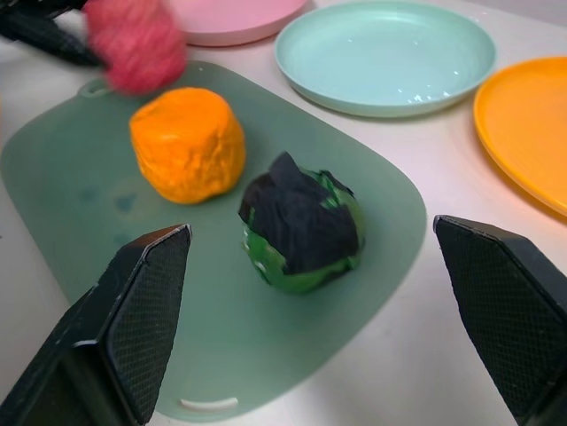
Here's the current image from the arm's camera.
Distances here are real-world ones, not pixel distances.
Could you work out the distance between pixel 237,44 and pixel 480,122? 10.3 inches
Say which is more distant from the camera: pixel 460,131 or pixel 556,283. Pixel 460,131
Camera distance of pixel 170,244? 3.3 inches
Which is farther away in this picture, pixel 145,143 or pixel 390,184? Pixel 390,184
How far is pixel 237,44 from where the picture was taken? 15.1 inches
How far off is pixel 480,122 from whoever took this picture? 9.9 inches
